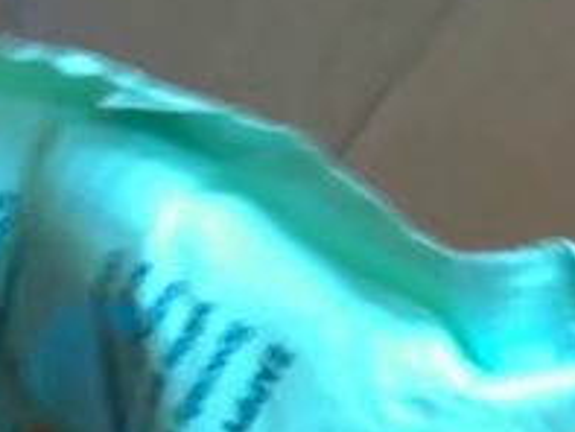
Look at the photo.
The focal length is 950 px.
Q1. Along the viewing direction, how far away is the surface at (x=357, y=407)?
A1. 71mm

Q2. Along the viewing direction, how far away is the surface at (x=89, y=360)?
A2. 79mm

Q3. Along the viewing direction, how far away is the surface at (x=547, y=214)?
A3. 299mm

